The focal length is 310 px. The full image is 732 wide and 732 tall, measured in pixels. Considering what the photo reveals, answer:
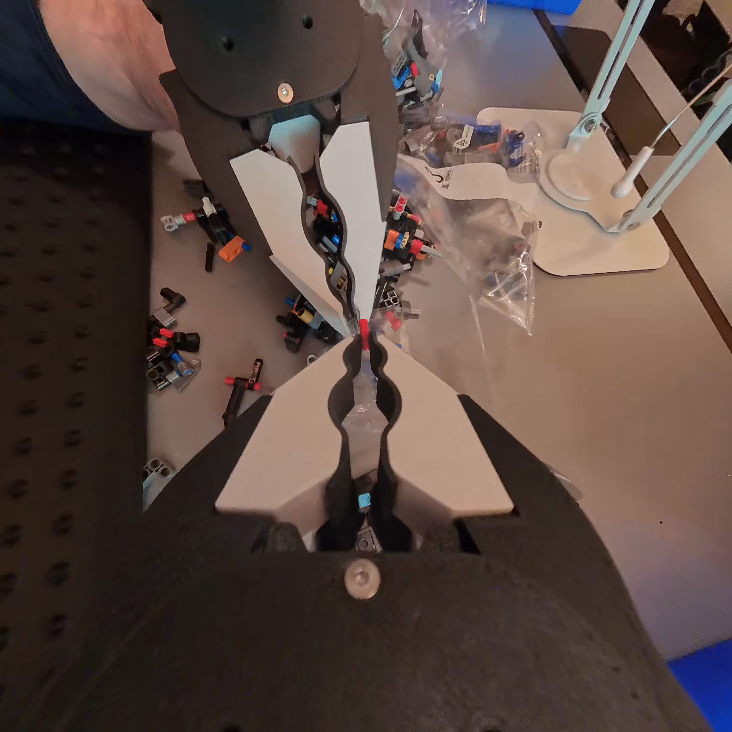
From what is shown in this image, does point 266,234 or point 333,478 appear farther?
point 266,234

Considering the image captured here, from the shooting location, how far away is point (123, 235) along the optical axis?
0.716 feet

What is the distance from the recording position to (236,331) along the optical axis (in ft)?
0.747

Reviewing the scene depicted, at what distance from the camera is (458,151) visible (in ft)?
0.942

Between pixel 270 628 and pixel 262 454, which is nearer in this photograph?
pixel 270 628

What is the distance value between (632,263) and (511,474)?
14.14 inches

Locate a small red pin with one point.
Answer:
(363,333)

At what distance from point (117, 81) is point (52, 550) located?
0.842 feet

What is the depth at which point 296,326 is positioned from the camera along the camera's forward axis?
0.741 ft

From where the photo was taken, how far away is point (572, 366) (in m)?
0.263

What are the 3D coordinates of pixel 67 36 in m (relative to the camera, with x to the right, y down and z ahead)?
(-0.164, -0.182, 0.169)

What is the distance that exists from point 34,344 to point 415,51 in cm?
37.8

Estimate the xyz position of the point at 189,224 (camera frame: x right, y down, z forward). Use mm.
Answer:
(-144, -115, 250)

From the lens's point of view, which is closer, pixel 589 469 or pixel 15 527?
pixel 15 527

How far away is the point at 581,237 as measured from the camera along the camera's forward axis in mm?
312

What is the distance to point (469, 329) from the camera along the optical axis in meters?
0.260

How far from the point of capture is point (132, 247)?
8.65 inches

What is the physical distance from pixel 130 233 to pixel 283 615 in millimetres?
271
